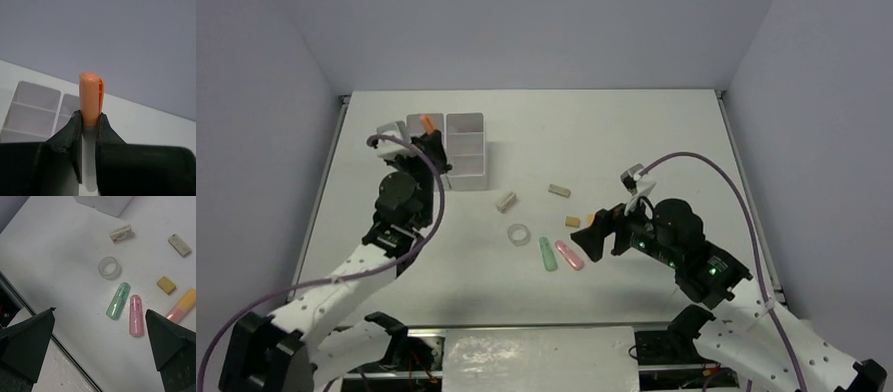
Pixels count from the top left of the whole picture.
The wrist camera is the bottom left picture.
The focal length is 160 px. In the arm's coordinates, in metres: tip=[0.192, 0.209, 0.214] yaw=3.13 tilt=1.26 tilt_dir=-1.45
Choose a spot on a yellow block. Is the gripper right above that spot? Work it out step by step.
Yellow block: at (166, 284)
Spot straight below the gripper: (139, 335)
Error right in the image ≈ 0.061 m
Error up in the image ≈ 0.095 m
Image right, in the arm's axes = (cos(yaw), sin(yaw)) = (cos(3.13), sin(3.13)) = (-1.000, 0.012)
Image up, in the arm's axes = (-sin(yaw), cos(yaw)) = (-0.012, -1.000)
Move = error right · image right + error up · image up = 0.061 · (-1.000, 0.012) + 0.095 · (-0.012, -1.000) = (-0.062, -0.094) m
New position = tip + move = (0.192, 0.209) + (-0.062, -0.094) = (0.130, 0.115) m
Length of the move = √((-0.062)² + (-0.094)²) = 0.113 m
Lined up (within 0.02 m)? 0.113 ≥ 0.02, so no
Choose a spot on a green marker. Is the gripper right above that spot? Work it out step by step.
Green marker: at (117, 301)
Spot straight below the gripper: (139, 335)
Error right in the image ≈ -0.042 m
Error up in the image ≈ 0.070 m
Image right, in the arm's axes = (cos(yaw), sin(yaw)) = (cos(3.13), sin(3.13)) = (-1.000, 0.012)
Image up, in the arm's axes = (-sin(yaw), cos(yaw)) = (-0.012, -1.000)
Move = error right · image right + error up · image up = -0.042 · (-1.000, 0.012) + 0.070 · (-0.012, -1.000) = (0.041, -0.071) m
New position = tip + move = (0.192, 0.209) + (0.041, -0.071) = (0.233, 0.138) m
Length of the move = √(0.041² + (-0.071)²) = 0.082 m
Lined up (within 0.02 m)? 0.082 ≥ 0.02, so no
